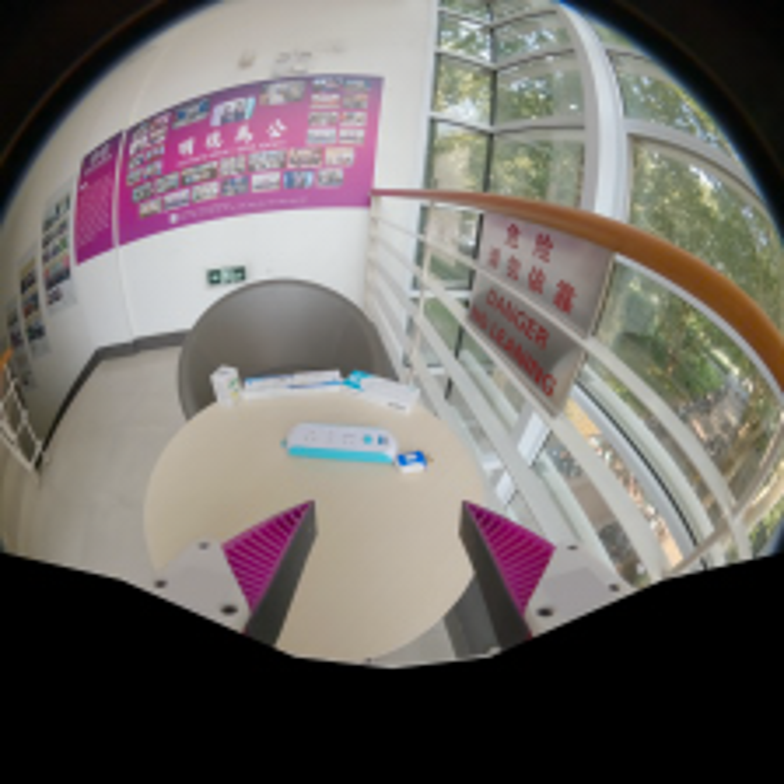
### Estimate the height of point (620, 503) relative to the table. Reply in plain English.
Its height is 4.0 inches.

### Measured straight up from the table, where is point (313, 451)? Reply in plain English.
It's 0.6 inches up.

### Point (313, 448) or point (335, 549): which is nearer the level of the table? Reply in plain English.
It's point (335, 549).

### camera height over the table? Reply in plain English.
The camera is at 16.2 inches.

